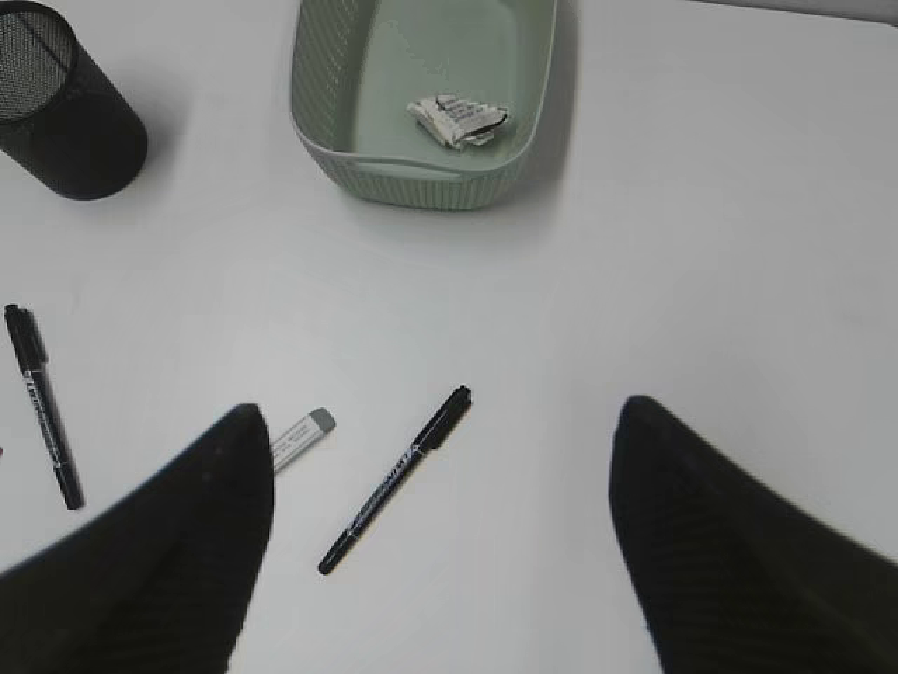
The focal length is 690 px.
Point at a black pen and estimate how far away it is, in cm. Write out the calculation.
Position in the image: (428, 441)
Endpoints: (322, 574), (469, 389)
Apparent size = √((469 − 322)² + (574 − 389)²) = 236 px
True size ≈ 13.9 cm
Distance = focal length × true size / apparent size = 690 × 13.9 / 236 = 40.6 cm
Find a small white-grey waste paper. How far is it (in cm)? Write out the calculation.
Position in the image: (459, 122)
Endpoints: (406, 110), (494, 132)
Apparent size = √((494 − 406)² + (132 − 110)²) = 91 px
True size ≈ 6.3 cm
Distance = focal length × true size / apparent size = 690 × 6.3 / 91 = 47.8 cm
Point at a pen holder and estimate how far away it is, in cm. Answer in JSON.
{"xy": [70, 127], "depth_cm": 40.2}
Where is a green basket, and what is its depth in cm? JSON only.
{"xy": [369, 56], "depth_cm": 49.7}
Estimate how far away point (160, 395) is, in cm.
43.8
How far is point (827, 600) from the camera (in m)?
0.065
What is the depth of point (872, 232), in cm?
47.1
